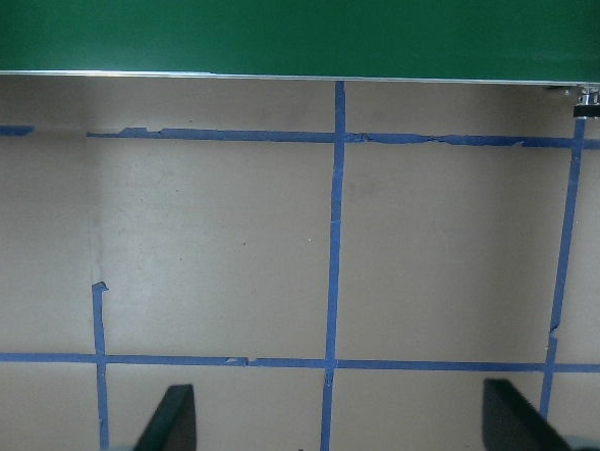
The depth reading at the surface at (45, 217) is 19.0 inches.
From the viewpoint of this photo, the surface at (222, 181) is 18.8 inches away.
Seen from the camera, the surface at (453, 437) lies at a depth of 20.8 inches.
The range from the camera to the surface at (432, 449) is 20.9 inches.
